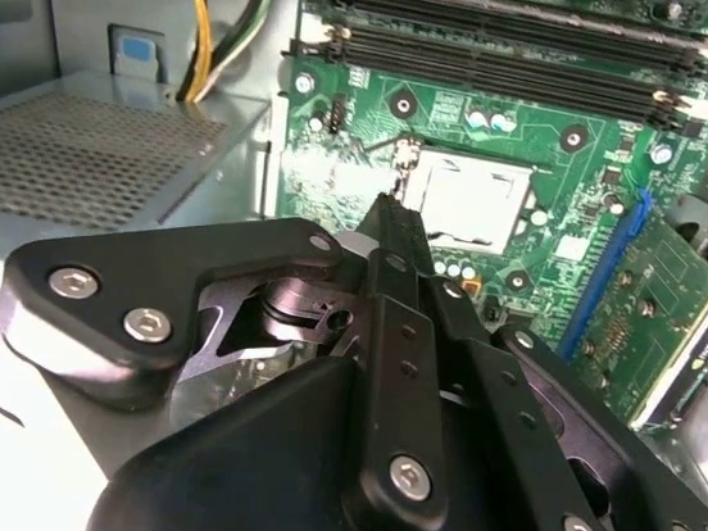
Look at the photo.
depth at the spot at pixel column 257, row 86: 23 centimeters.
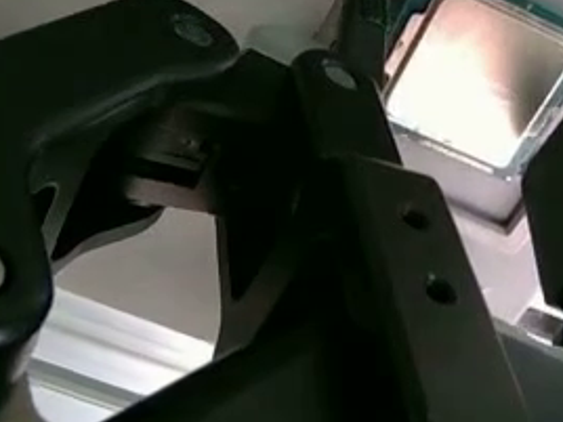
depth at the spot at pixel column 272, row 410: 7 centimeters.
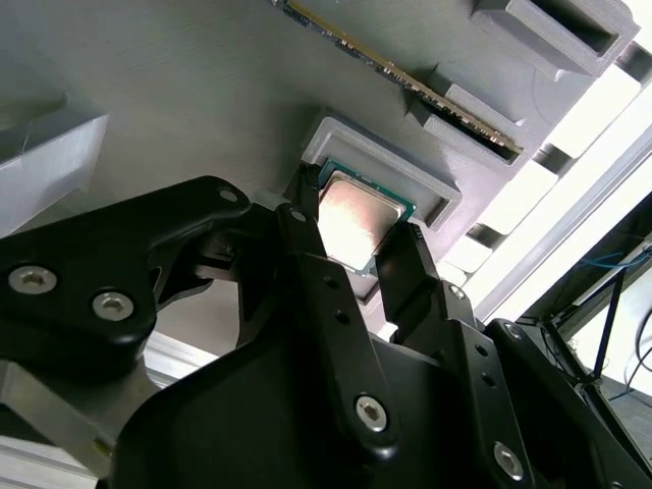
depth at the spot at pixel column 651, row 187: 16 centimeters.
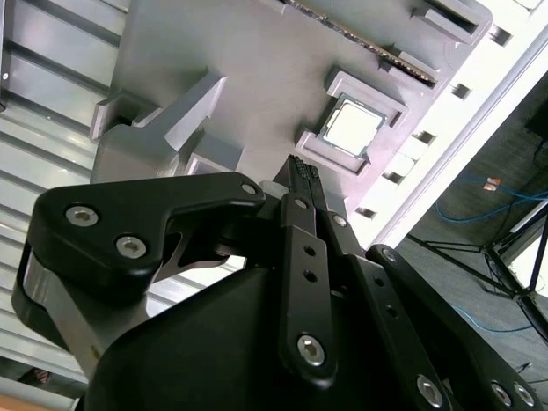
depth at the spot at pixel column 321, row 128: 27 centimeters.
